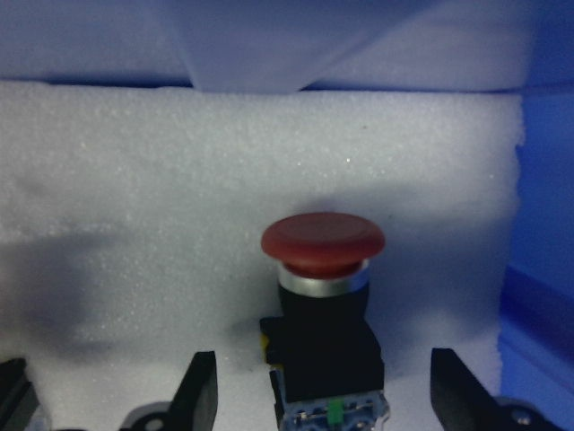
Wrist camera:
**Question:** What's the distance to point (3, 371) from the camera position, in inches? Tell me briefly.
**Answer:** Depth: 5.6 inches.

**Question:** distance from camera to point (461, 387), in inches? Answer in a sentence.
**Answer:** Point (461, 387) sits about 4.6 inches away.

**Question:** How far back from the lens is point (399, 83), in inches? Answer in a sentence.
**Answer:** Its depth is about 5.4 inches.

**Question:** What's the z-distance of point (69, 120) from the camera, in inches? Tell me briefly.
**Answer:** 5.4 inches, roughly.

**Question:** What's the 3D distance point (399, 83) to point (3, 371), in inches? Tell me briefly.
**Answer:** Straight line: 6.6 inches.

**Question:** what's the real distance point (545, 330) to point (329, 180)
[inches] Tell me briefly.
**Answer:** Roughly 3.9 inches.

